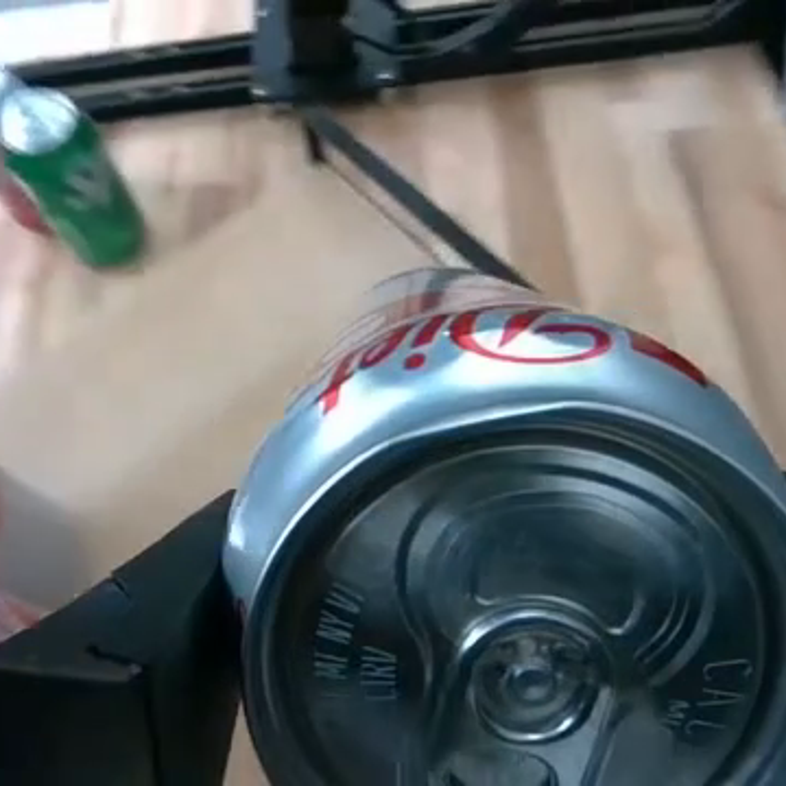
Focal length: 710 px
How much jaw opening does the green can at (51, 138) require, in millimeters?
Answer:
It's about 59 mm across.
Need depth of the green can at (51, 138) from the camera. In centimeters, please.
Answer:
Somewhere near 45.7 cm.
